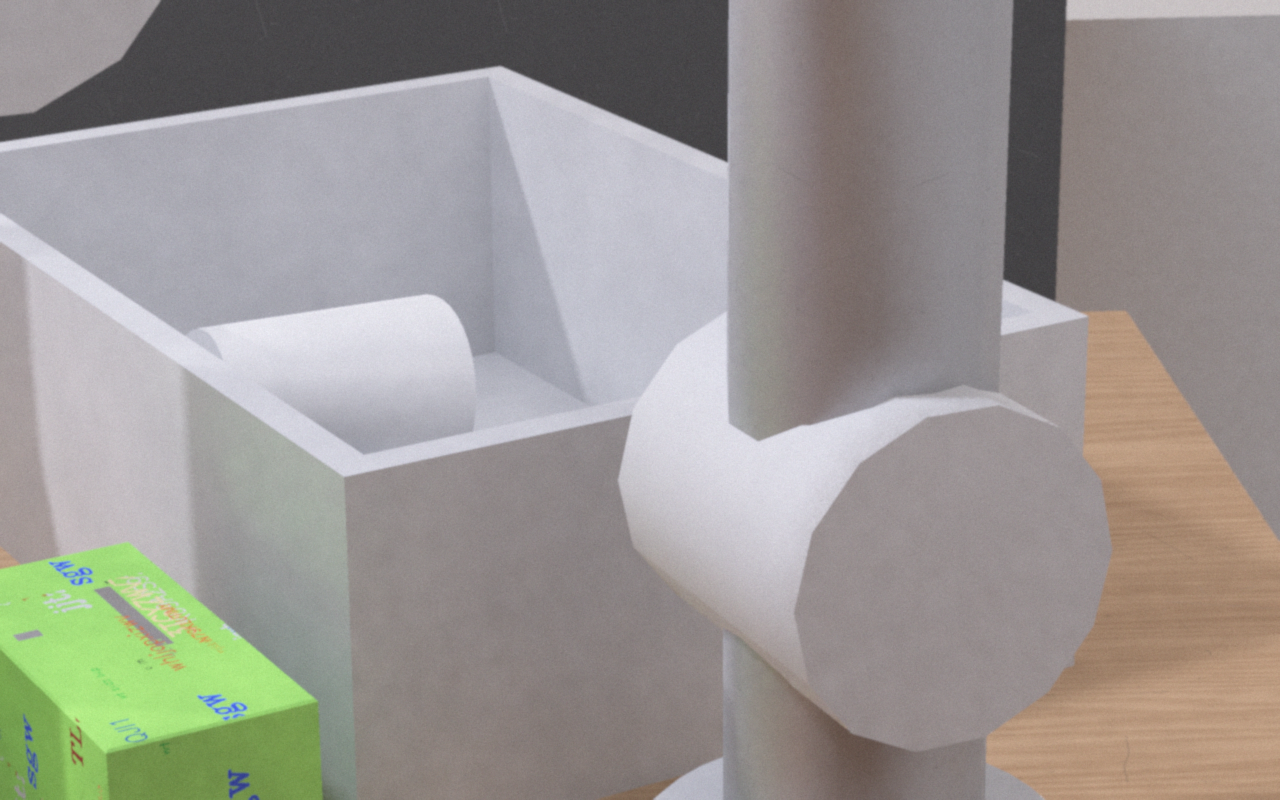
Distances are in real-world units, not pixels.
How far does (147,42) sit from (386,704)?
2.277ft

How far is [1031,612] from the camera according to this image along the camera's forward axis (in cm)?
83.7

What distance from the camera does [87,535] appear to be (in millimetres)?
1100

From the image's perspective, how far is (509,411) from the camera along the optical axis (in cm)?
130.1

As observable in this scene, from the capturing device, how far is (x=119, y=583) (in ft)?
3.133

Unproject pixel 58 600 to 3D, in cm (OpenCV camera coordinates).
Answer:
(-16.6, 5.7, 94.4)

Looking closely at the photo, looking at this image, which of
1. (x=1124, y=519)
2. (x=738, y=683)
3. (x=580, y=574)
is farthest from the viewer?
(x=1124, y=519)

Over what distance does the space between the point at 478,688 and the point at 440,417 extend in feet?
0.541

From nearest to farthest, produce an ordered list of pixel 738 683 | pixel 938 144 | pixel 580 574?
1. pixel 938 144
2. pixel 738 683
3. pixel 580 574

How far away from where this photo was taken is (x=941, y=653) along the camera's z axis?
828mm

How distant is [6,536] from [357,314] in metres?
0.166

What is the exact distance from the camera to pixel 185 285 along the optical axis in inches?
50.56

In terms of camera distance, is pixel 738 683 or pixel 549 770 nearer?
pixel 738 683

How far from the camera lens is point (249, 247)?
4.245ft

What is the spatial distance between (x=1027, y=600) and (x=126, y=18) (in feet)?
0.962

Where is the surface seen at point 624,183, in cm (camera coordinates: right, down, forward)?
(-0.6, -8.2, 125.0)

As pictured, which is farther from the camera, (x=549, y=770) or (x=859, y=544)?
(x=549, y=770)

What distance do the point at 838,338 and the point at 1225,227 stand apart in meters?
3.826

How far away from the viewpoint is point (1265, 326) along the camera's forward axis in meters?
4.156

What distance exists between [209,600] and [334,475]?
0.117m

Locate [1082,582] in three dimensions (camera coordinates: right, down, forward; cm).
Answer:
(11.2, 4.6, 84.1)

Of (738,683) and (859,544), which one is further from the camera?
(738,683)

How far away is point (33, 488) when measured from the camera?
3.736 ft
